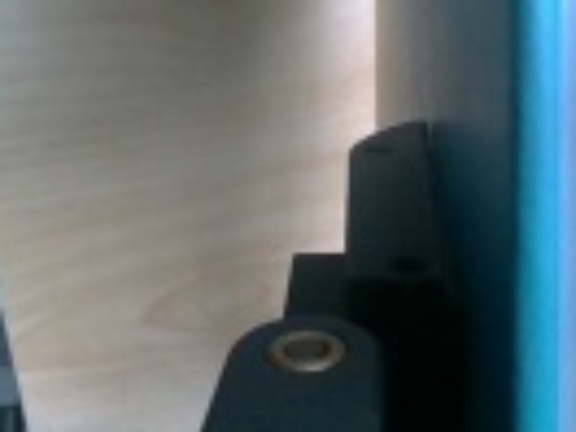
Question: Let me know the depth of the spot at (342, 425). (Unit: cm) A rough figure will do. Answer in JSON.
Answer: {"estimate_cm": 7}

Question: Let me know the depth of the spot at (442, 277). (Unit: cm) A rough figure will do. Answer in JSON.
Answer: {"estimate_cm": 8}

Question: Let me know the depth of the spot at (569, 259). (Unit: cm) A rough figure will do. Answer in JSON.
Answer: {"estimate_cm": 6}

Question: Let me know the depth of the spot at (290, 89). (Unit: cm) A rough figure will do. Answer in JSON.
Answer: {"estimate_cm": 35}

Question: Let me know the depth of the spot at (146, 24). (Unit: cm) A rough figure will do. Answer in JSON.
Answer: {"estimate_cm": 34}

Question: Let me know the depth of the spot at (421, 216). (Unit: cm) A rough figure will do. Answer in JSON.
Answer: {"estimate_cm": 9}

